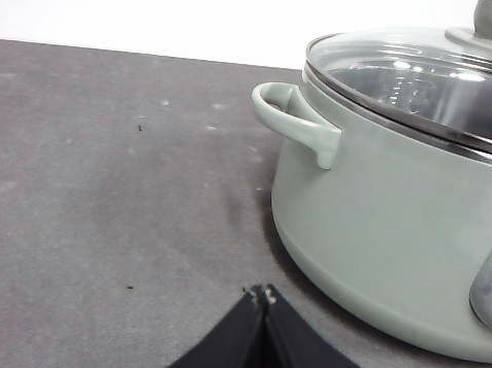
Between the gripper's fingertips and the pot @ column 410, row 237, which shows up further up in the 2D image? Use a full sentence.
In the 2D image, the pot @ column 410, row 237 appears further up.
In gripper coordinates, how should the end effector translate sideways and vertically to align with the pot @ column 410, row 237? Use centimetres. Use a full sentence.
The sideways and vertical offset from the gripper's axis to the pot @ column 410, row 237 is 7.5 centimetres right and 2.7 centimetres down.
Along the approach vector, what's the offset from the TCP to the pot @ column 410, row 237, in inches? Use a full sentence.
The approach depth from the fingertips to the pot @ column 410, row 237 is about 4.1 inches.
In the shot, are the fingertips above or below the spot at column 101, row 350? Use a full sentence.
In the shot, the fingertips are above the spot at column 101, row 350.
